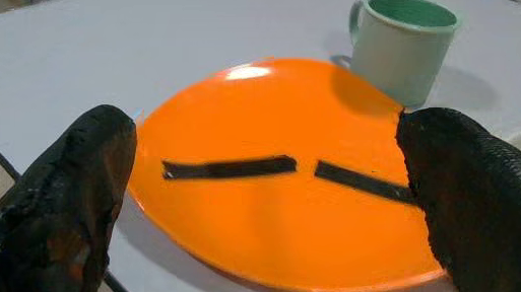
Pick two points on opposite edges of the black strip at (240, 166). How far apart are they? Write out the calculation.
Actual size ≈ 9.2 cm
Edges: (165, 171), (296, 164)
Size in pixels = sqrt((296 - 165)^2 + (171 - 164)^2) = 131 px
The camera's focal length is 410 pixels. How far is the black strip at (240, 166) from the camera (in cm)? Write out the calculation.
Distance = focal length * actual size / size in pixels = 410 * 9.2 / 131 = 28.8 cm
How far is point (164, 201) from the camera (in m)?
0.255
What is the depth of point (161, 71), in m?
0.396
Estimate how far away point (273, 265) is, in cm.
22.3
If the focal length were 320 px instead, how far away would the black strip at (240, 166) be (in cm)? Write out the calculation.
Distance = focal length * actual size / size in pixels = 320 * 9.2 / 131 = 22.5 cm
